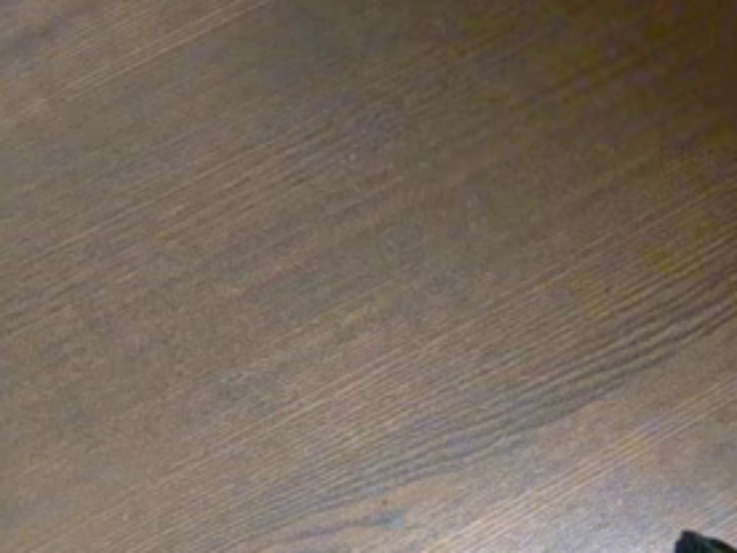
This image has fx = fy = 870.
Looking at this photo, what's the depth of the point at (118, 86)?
approx. 47 centimeters
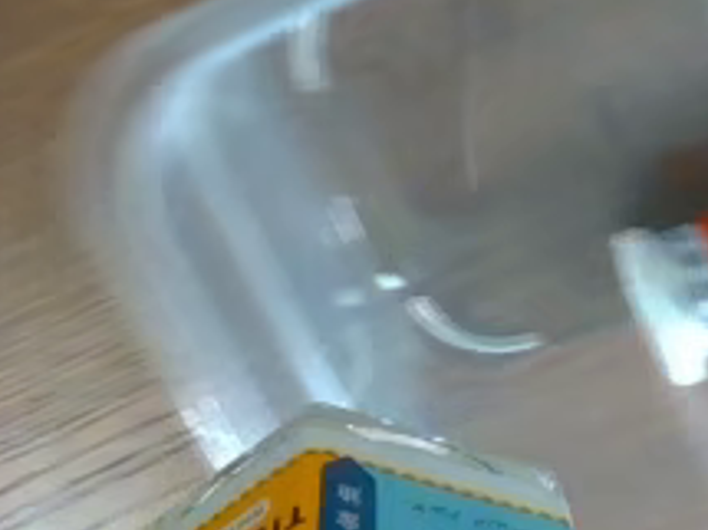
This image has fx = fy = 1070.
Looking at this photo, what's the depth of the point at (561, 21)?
approx. 22 centimeters
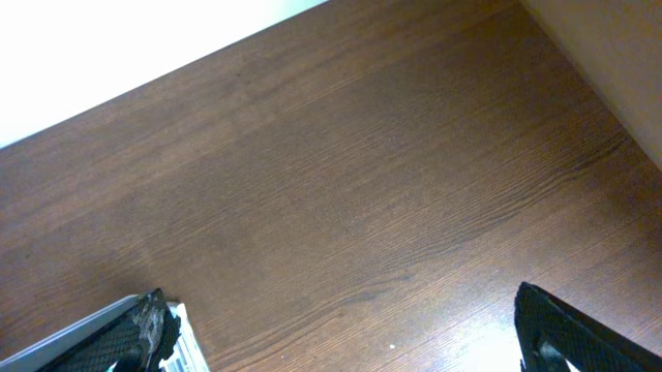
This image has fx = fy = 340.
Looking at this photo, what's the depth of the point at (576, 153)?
approx. 46 centimeters
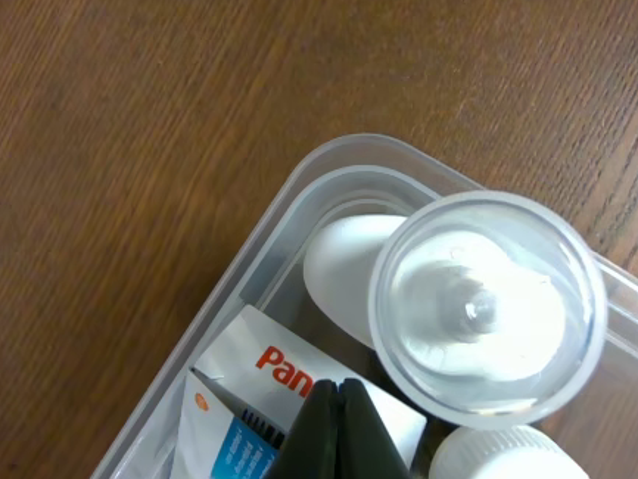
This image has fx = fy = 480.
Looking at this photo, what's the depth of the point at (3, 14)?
approx. 23 centimeters
